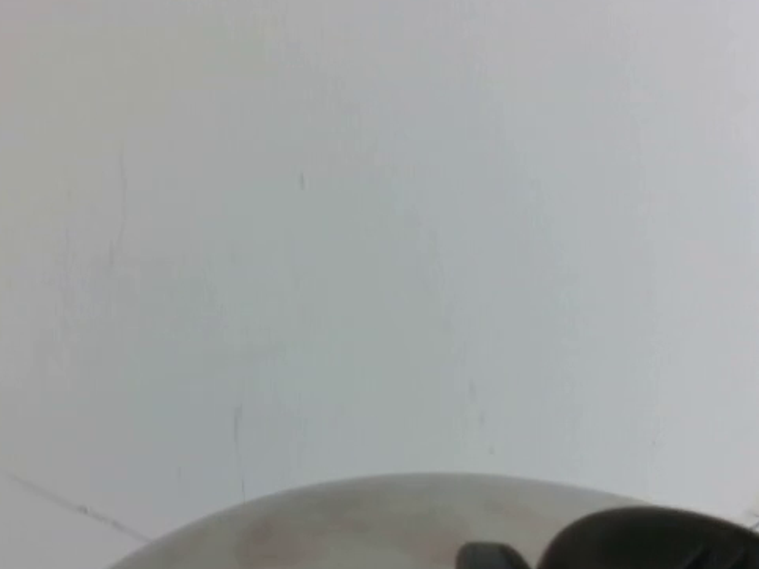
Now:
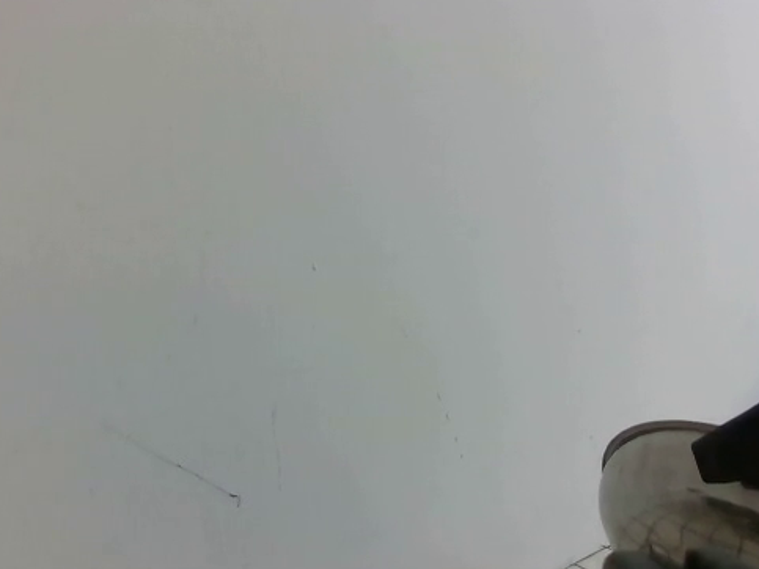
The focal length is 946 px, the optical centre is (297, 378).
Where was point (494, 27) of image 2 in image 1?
out of view
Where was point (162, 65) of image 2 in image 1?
out of view
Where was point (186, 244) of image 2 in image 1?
[149, 158]
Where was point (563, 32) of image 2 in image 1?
out of view
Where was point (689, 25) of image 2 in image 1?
out of view
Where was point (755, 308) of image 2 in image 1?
out of view
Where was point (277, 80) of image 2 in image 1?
out of view
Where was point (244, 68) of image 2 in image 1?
out of view
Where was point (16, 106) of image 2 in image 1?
out of view
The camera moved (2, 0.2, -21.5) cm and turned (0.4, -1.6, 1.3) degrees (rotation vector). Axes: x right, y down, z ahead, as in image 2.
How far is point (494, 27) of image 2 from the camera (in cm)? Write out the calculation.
Match in image 1: out of view, so can't triangulate
Depth ≈ 67.4 cm
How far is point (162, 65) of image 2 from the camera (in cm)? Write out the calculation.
Match in image 1: out of view, so can't triangulate
Depth ≈ 53.7 cm
